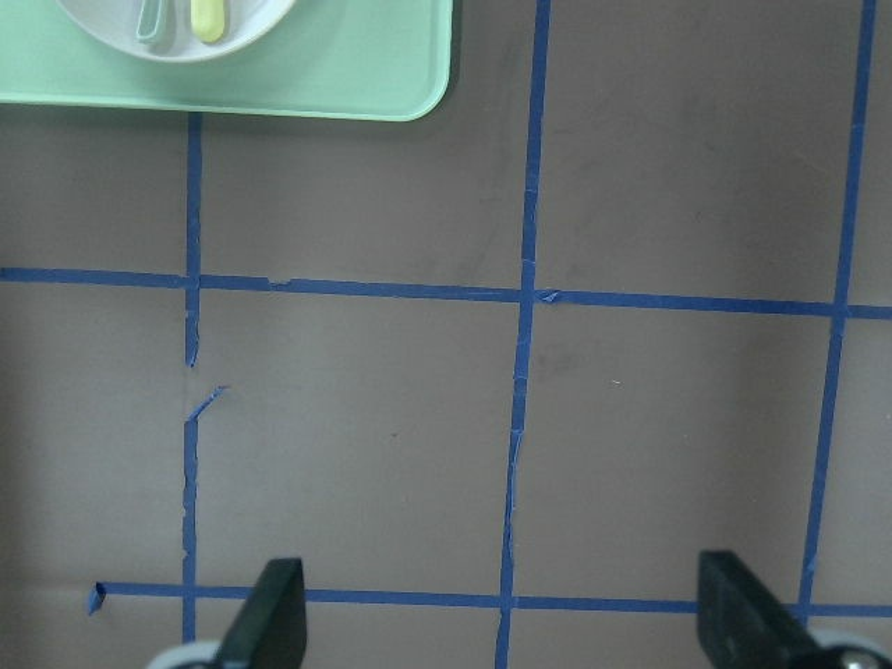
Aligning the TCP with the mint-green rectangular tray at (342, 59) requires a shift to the left.
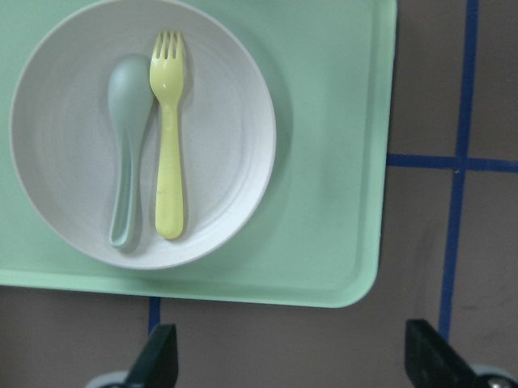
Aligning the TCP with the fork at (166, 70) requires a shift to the left.
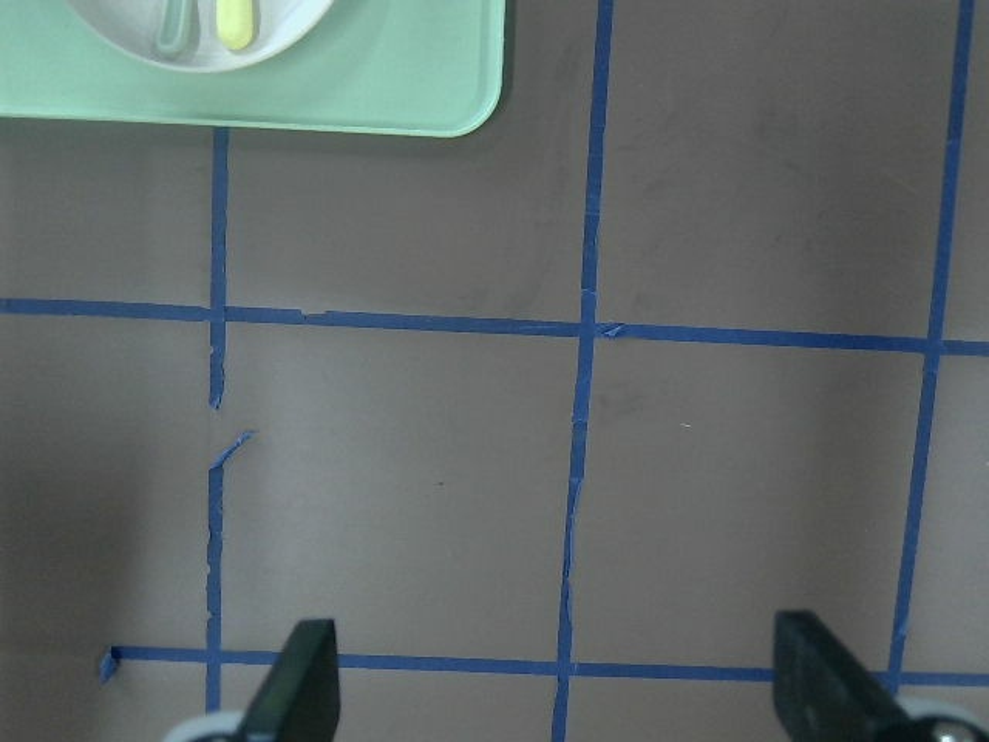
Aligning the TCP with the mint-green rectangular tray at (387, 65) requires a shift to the left.
